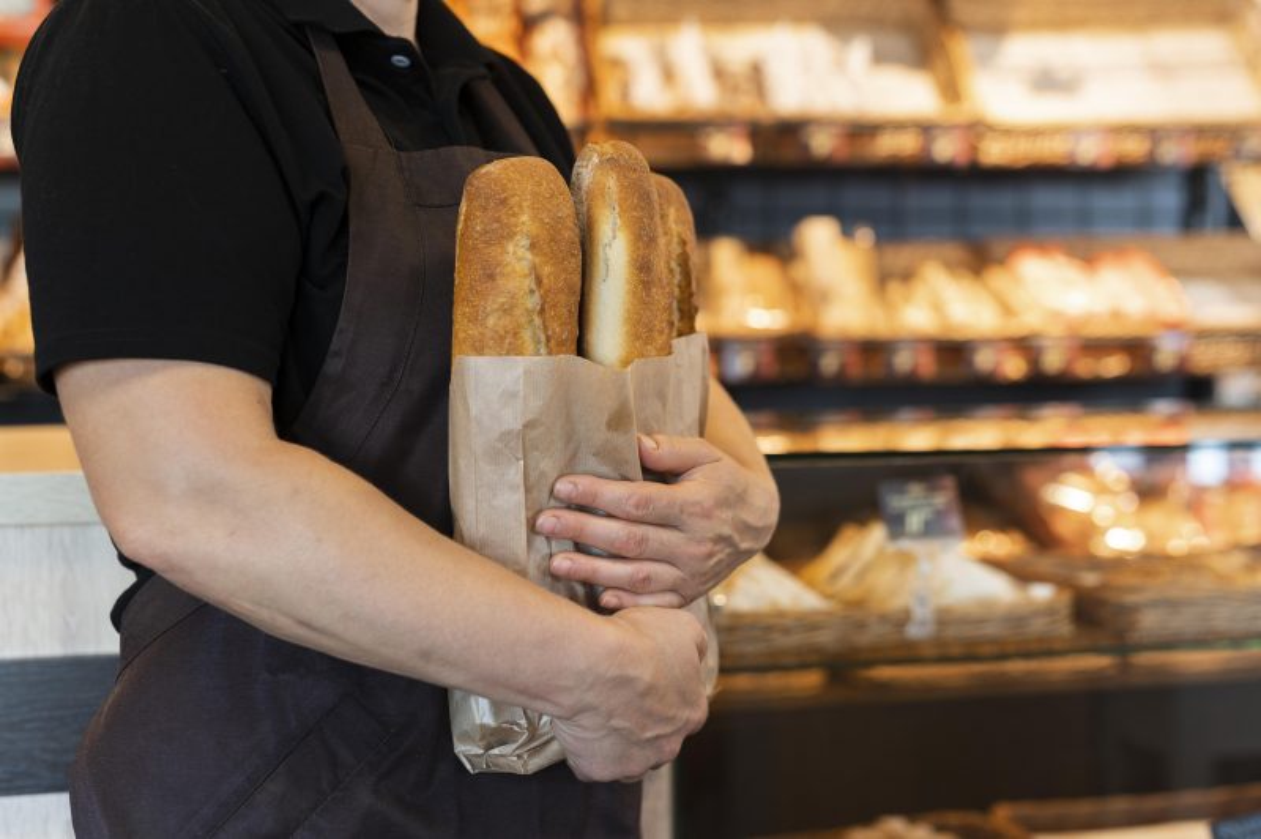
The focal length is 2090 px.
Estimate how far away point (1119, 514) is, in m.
2.495
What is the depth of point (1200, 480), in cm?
249.9
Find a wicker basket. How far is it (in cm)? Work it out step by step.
Location: (880, 631)
Opposite edges: (719, 644), (1069, 618)
Apparent size = √((1069 - 719)² + (644 - 618)²) = 351 px
Physical size ≈ 38.1 cm
Depth = focal length × physical size / apparent size = 2090 × 38.1 / 351 = 226.9 cm
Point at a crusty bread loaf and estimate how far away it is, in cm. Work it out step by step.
Location: (621, 259)
Opposite edges: (610, 144), (631, 361)
Apparent size = √((631 - 610)² + (361 - 144)²) = 218 px
Physical size ≈ 15.8 cm
Depth = focal length × physical size / apparent size = 2090 × 15.8 / 218 = 151.5 cm
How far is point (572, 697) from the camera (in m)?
1.398
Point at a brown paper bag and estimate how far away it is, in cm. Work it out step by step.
Location: (522, 477)
Opposite edges: (472, 770), (585, 360)
Apparent size = √((585 - 472)² + (770 - 360)²) = 425 px
Physical size ≈ 29.5 cm
Depth = focal length × physical size / apparent size = 2090 × 29.5 / 425 = 145.1 cm
